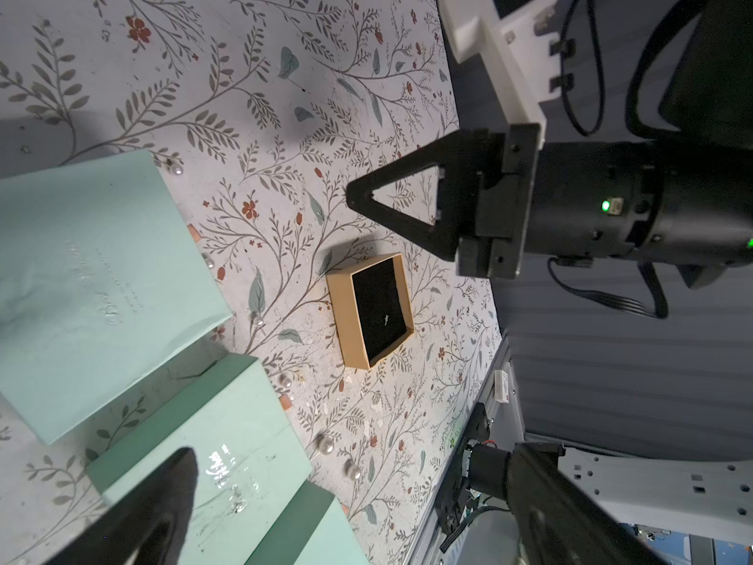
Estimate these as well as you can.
Q1. Is the tan drawer at (369, 312) on the gripper's right or left side?
A1. Right.

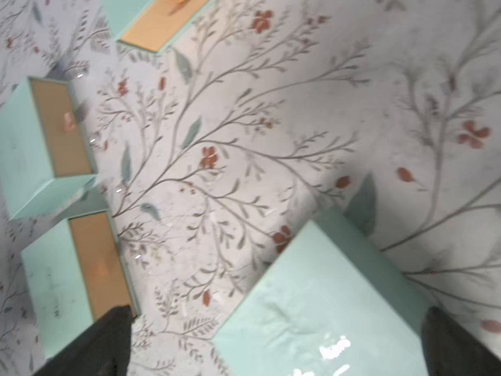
Q2. Is the peach fronts at (100, 262) on the gripper's right or left side?
A2. Left.

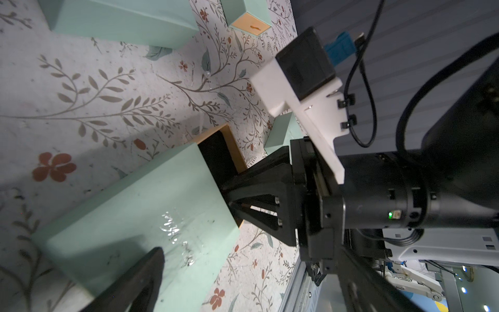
Q3. Is the jewelry box at (130, 216) on the gripper's right or left side?
A3. Left.

